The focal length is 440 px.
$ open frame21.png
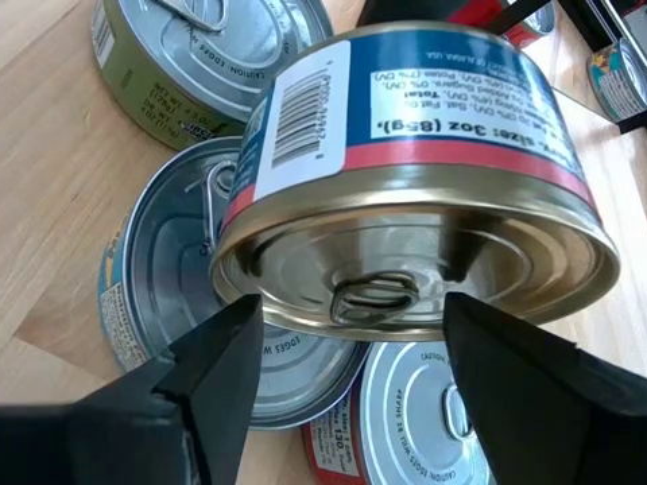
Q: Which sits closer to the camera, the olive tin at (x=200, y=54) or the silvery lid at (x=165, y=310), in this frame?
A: the silvery lid
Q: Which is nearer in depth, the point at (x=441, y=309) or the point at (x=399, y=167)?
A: the point at (x=399, y=167)
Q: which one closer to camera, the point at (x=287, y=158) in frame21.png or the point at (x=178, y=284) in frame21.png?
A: the point at (x=287, y=158) in frame21.png
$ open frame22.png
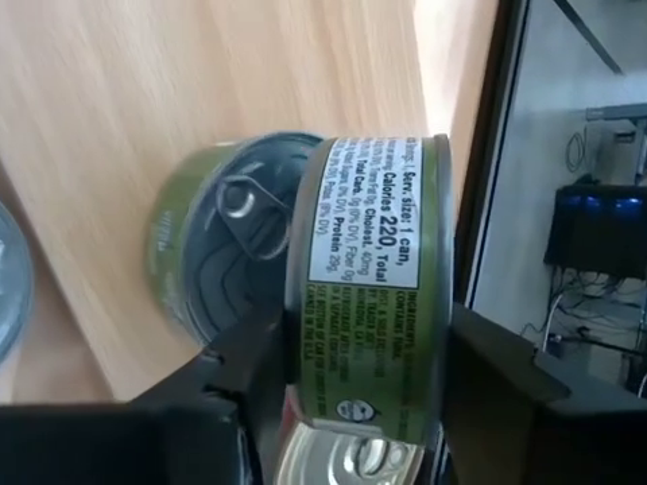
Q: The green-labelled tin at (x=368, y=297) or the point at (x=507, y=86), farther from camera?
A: the point at (x=507, y=86)
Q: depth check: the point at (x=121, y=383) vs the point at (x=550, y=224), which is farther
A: the point at (x=550, y=224)
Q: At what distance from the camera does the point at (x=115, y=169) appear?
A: approximately 14.6 cm
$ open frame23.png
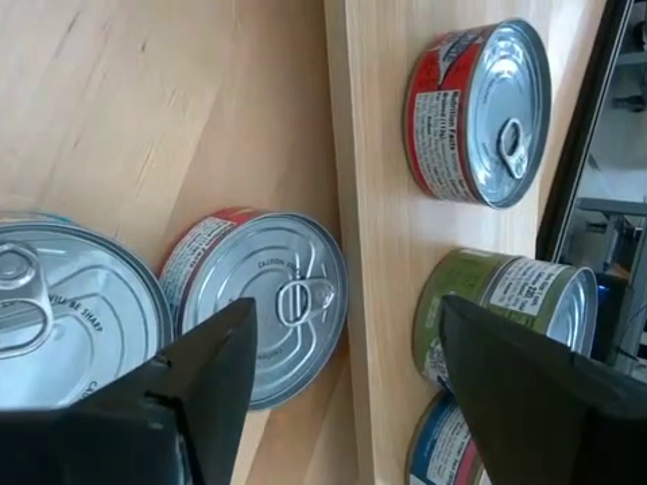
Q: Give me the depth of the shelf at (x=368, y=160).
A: approximately 20.2 cm
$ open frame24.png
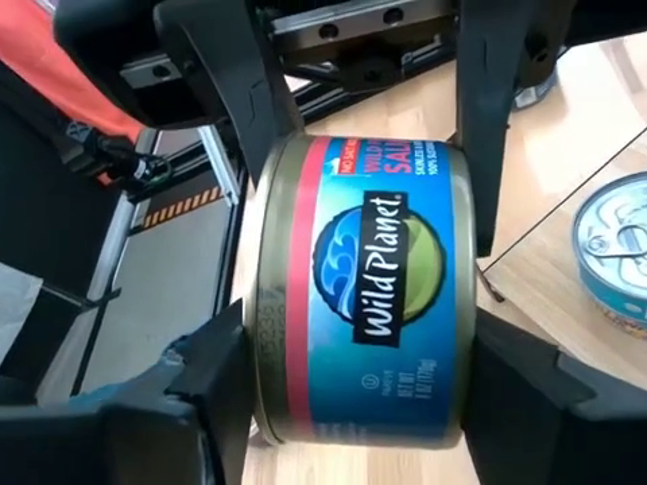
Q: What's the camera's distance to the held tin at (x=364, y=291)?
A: approximately 8.9 cm
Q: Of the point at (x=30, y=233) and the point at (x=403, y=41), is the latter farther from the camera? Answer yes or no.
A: no
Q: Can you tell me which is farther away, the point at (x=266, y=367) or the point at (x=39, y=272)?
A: the point at (x=39, y=272)
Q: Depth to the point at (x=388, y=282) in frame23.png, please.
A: approximately 22.8 cm
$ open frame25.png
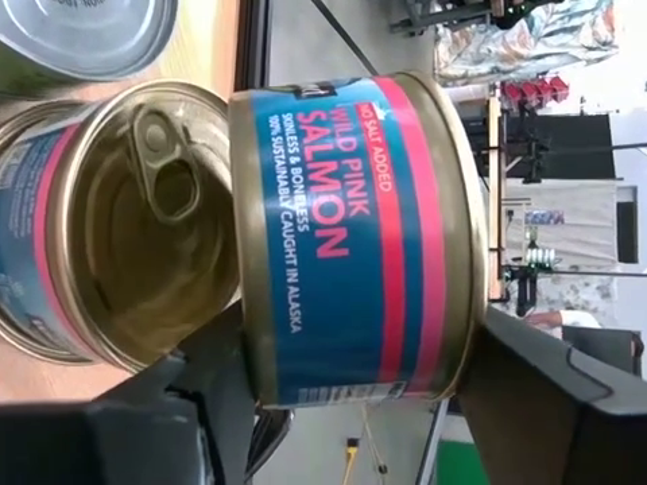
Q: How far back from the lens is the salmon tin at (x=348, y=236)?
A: approximately 7.9 cm
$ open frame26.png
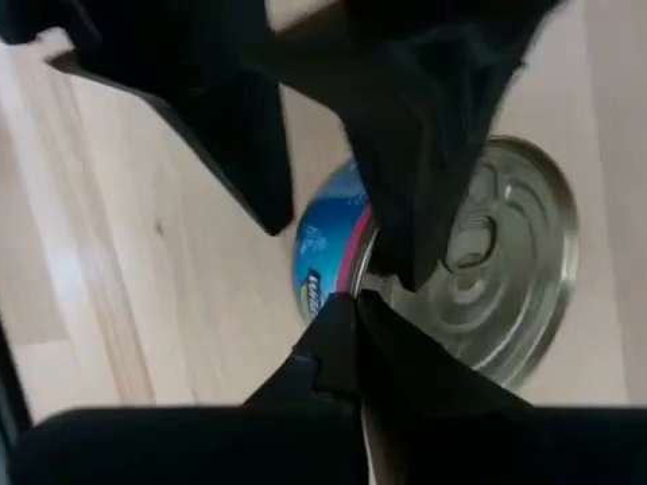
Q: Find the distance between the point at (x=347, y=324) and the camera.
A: approximately 8.7 cm
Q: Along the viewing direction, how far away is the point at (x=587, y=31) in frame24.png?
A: approximately 14.7 cm
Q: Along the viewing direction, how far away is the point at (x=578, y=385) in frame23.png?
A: approximately 6.4 cm
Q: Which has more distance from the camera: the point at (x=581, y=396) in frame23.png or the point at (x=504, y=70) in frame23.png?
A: the point at (x=504, y=70) in frame23.png
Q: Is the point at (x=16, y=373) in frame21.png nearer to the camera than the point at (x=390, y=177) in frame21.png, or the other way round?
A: the point at (x=390, y=177) in frame21.png
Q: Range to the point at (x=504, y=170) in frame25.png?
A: approximately 300.7 cm
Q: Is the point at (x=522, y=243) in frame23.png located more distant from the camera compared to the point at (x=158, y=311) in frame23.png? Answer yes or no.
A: yes
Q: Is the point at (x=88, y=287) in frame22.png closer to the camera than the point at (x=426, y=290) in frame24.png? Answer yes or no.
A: no
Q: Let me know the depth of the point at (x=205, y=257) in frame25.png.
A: approximately 11.8 cm
